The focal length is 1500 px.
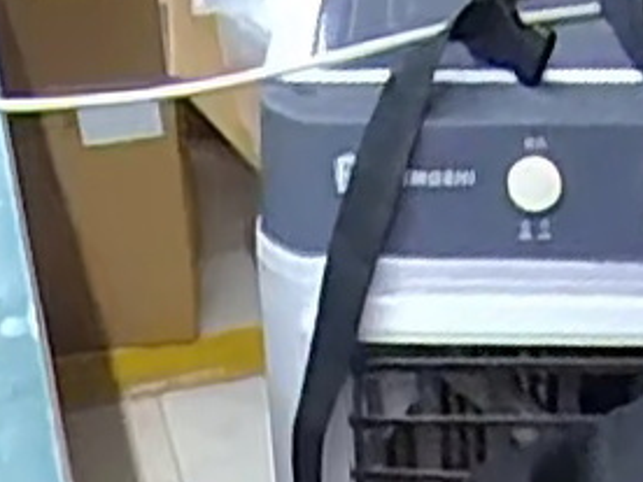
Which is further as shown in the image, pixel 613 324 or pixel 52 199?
pixel 52 199

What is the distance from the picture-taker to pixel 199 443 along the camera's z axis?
5.642 feet

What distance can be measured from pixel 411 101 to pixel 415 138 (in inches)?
0.81

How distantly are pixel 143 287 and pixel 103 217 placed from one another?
0.143m

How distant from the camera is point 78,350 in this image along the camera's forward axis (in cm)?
184.6

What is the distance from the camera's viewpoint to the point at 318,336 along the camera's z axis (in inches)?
28.84

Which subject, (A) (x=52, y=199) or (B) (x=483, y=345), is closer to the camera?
(B) (x=483, y=345)

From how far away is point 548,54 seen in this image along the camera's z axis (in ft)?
2.392

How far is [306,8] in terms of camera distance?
1082mm

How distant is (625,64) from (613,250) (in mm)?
101

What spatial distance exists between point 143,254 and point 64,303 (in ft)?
0.370

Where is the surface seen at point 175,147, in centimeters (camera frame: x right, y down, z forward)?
(-17.2, -11.0, 178.1)

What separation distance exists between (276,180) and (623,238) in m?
0.167

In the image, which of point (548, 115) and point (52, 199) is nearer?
point (548, 115)

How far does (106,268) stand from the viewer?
1818 millimetres

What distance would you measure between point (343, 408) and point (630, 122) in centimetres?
19.8

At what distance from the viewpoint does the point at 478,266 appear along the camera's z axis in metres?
0.716

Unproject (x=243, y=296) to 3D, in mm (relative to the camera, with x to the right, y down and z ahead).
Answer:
(-103, 74, 2004)

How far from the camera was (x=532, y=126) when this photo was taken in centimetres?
70.3

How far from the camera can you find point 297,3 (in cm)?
107.1

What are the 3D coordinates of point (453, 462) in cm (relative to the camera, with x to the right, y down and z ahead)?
(6.7, 11.2, 76.6)
